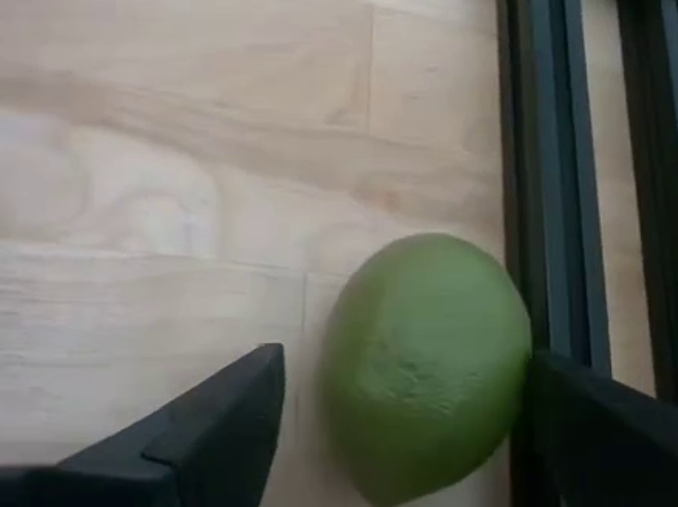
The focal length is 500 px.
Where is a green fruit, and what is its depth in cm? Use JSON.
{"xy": [428, 345], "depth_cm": 10.2}
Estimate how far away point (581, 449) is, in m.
0.085
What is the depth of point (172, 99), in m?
0.138
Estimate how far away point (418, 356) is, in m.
0.102
